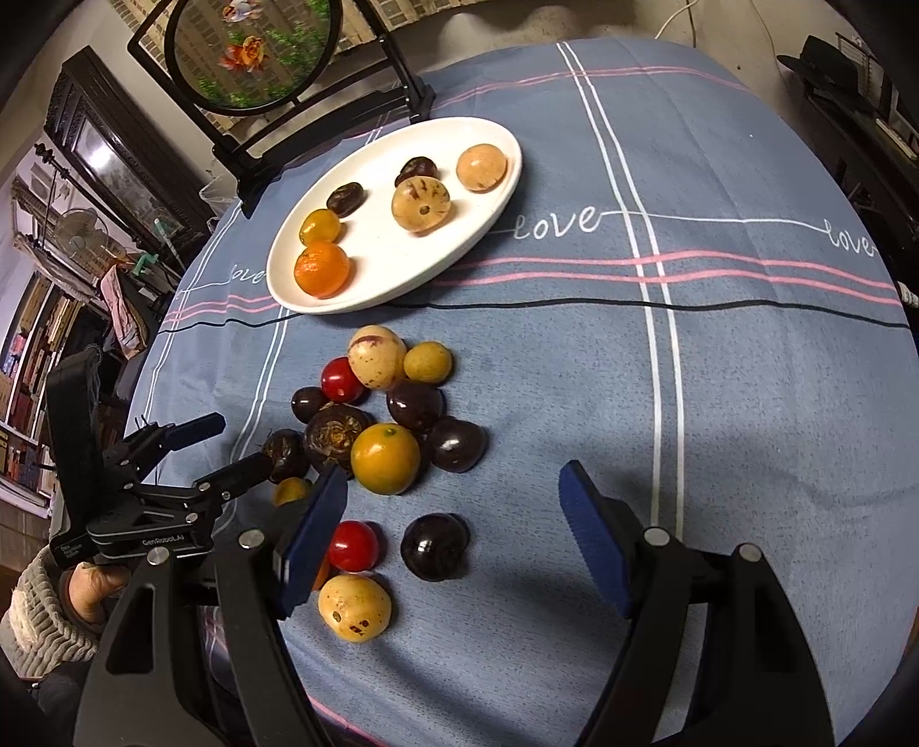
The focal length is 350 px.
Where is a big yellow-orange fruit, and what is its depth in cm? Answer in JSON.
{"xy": [384, 452], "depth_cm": 17.0}
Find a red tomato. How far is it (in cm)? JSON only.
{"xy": [339, 385], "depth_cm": 21.7}
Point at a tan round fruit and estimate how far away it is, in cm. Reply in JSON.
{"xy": [483, 164], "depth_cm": 24.4}
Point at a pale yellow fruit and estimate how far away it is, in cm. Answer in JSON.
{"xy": [355, 605], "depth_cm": 14.4}
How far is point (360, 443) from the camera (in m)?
0.176
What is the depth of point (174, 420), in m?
0.326
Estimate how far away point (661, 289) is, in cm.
17.5
